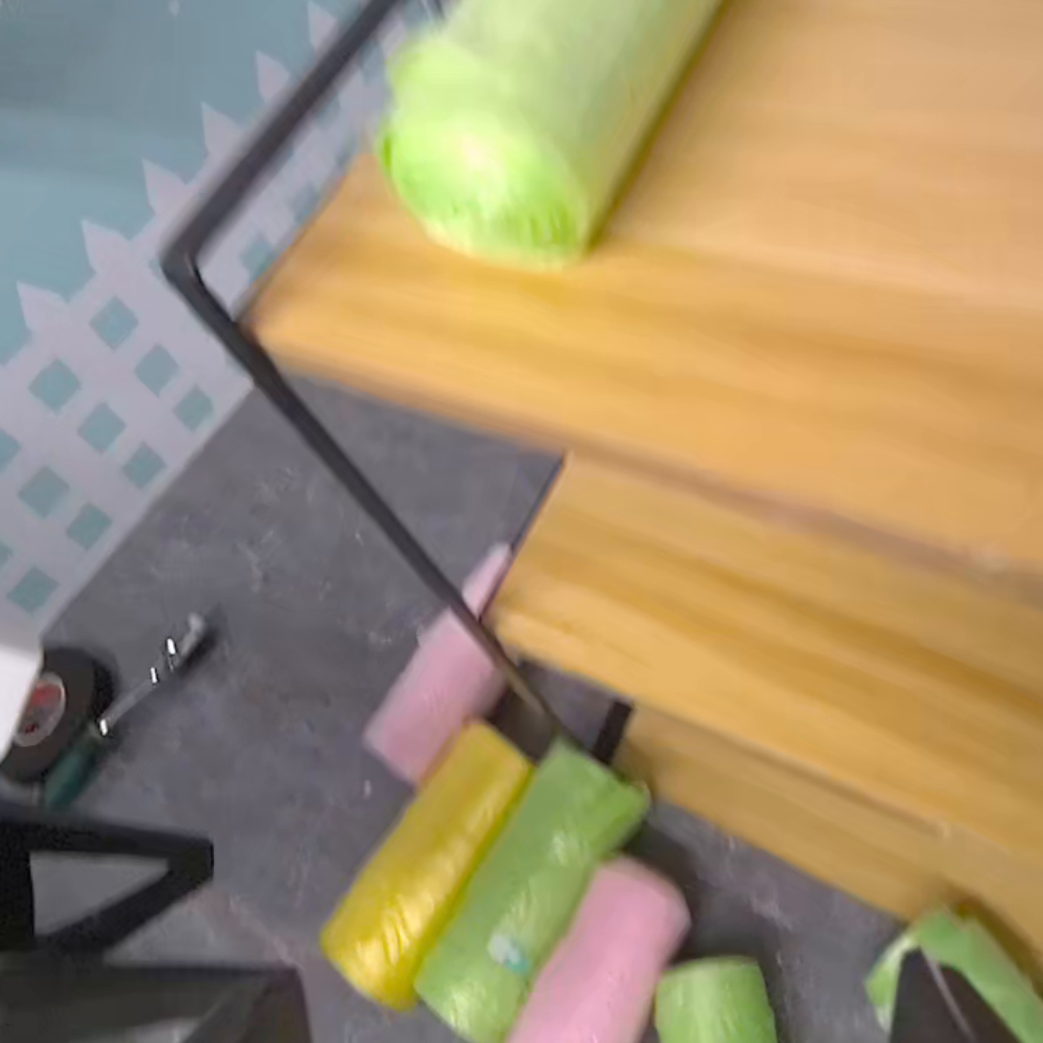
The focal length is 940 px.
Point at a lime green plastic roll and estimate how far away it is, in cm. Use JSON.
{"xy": [573, 821], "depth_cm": 46.8}
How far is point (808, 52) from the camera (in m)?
0.231
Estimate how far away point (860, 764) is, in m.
0.318
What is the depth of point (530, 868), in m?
0.461
